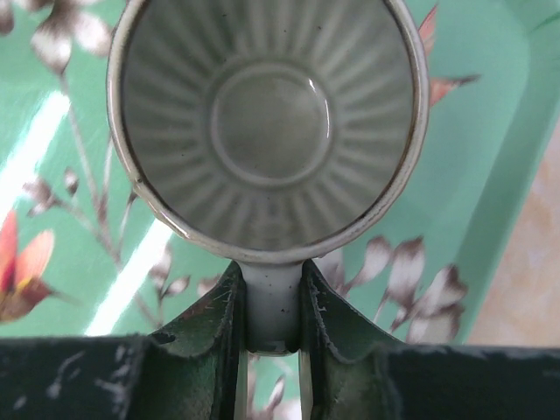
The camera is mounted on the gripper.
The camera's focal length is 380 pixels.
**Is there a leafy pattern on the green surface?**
Yes, there is.

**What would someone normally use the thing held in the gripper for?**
It looks like a cup, which is normally used for holding drinks.

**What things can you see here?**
A grey ribbed cup, a green patterned tray and black gripper fingers.

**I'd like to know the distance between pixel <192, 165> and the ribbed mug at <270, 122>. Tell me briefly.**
They're about 1.3 inches apart.

